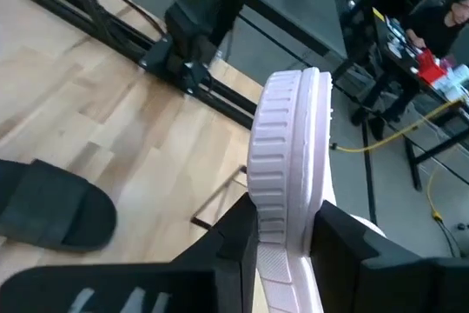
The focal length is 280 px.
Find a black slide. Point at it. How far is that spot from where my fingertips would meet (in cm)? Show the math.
Where the fingertips would meet: pixel (286, 205), depth ≈ 10.9 cm
Black slide: pixel (41, 207), depth ≈ 32.6 cm
Forward = object depth − fingertip depth = 32.6 − 10.9 = 21.7 cm
Right of the fingertips ≈ -26.6 cm
Down from the fingertips ≈ 3.9 cm
Total distance = √(forward² + right² + down²) = √(21.7² + (-26.6)² + 3.9²) = 34.5 cm
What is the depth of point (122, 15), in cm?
64.7
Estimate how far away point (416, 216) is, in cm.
273.3
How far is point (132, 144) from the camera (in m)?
0.497
